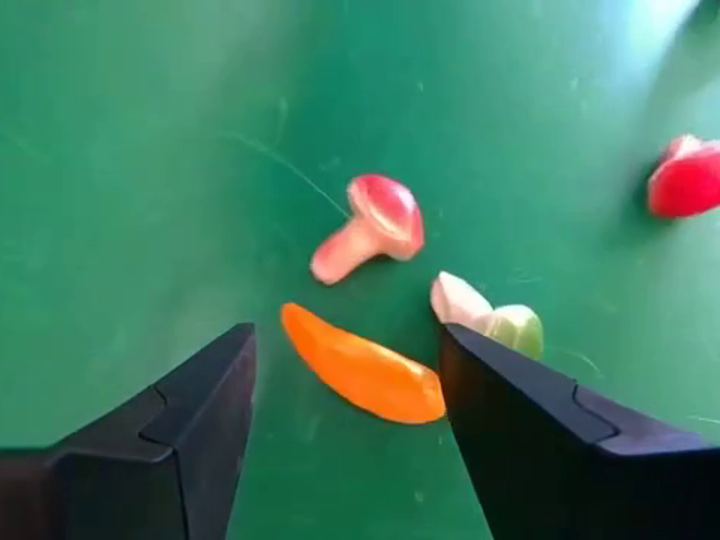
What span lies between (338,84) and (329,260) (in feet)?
0.247

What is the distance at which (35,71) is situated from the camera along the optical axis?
6.60 inches

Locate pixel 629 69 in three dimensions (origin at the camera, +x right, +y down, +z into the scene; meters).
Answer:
(0.108, -0.081, 0.206)

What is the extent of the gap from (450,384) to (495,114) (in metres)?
0.123

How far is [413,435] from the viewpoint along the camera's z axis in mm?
142

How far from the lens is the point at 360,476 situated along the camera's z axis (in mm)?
136

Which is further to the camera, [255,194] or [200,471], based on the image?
[255,194]

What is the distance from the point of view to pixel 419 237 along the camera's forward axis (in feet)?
0.486

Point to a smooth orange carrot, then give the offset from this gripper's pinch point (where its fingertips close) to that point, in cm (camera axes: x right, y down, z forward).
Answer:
(362, 366), offset (0.1, 0.9, 3.0)

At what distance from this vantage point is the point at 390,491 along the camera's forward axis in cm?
13.6

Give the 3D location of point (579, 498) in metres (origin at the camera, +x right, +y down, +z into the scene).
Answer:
(0.027, 0.029, 0.064)

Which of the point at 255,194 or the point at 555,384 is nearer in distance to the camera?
the point at 555,384

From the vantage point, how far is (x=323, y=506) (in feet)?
0.432

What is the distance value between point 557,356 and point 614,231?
0.052 metres

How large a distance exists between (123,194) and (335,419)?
0.100 meters

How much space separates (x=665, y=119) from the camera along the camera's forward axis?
0.653 ft

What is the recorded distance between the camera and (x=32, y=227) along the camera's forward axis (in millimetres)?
147
